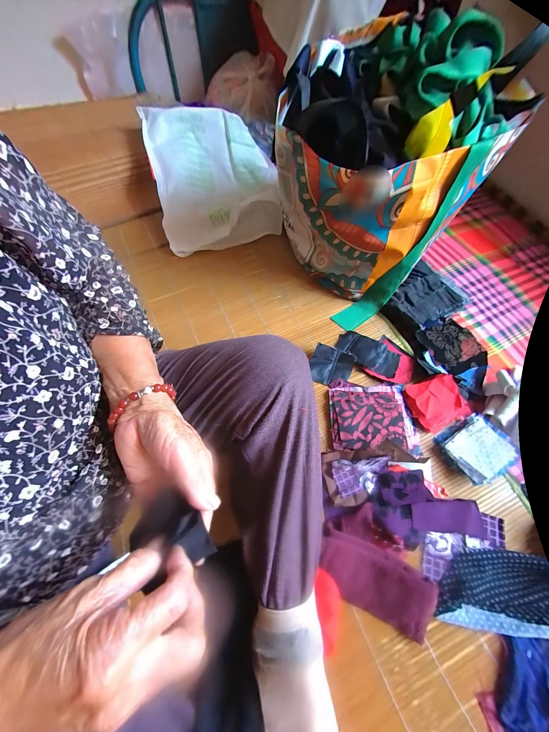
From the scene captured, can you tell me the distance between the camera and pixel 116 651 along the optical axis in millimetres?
125

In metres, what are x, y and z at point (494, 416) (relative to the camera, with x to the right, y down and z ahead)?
(0.356, 0.082, 0.377)

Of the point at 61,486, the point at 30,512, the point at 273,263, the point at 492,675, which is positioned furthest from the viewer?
the point at 273,263

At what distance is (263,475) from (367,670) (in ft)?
0.87

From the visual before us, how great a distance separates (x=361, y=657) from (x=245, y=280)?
62.3 cm

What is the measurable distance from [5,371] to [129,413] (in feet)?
0.28

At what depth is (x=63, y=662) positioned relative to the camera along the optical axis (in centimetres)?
12.1

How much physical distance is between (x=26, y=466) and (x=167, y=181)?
0.64 meters

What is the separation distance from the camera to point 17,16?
1.837 ft

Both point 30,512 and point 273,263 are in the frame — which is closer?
point 30,512

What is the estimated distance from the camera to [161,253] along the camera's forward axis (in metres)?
0.53

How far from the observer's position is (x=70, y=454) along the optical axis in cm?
21.3

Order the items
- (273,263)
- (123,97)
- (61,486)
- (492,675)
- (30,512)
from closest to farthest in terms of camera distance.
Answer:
(30,512)
(61,486)
(492,675)
(273,263)
(123,97)

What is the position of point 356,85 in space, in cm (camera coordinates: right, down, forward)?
(13.2, -45.0, 37.5)

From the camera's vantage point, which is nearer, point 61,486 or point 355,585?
point 61,486

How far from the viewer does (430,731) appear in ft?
0.84

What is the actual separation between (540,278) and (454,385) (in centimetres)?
50.9

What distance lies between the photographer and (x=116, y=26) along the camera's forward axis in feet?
1.93

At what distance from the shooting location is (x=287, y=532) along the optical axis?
0.26m

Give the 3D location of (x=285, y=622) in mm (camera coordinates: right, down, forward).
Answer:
(12, 283, 257)

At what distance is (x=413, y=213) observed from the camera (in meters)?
0.34

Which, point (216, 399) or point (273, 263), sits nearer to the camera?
point (216, 399)

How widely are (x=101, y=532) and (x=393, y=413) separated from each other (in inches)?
15.86
